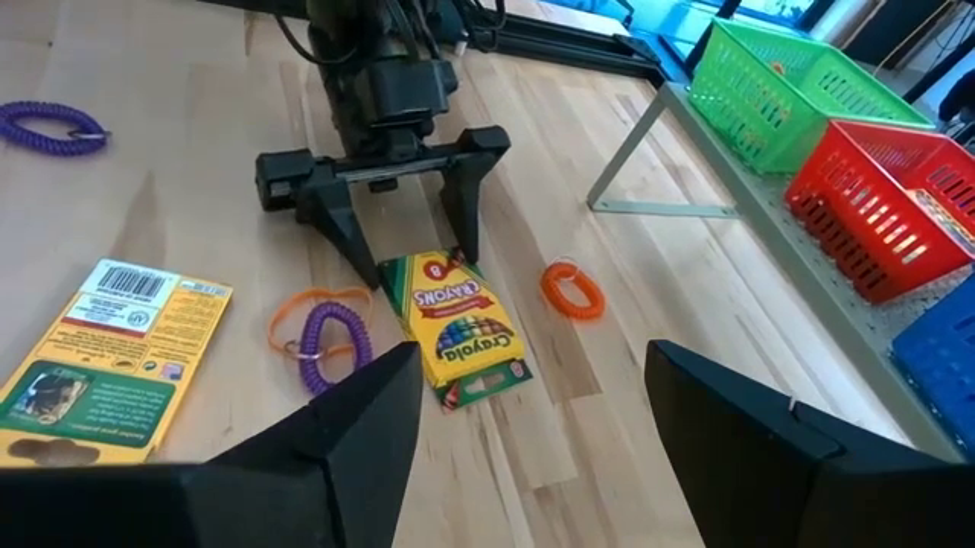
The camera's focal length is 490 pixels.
If a text caption were centered exactly between the orange coil at column 564, row 271 and the purple coil at column 89, row 136, on which side of the caption would the orange coil at column 564, row 271 be: left or right? Return JSON. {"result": "right"}
In which direction, leftward or rightward from the camera, would a sideways sweep of the orange coil at column 564, row 271 bring it into contact with the purple coil at column 89, row 136? Return JSON. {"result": "leftward"}
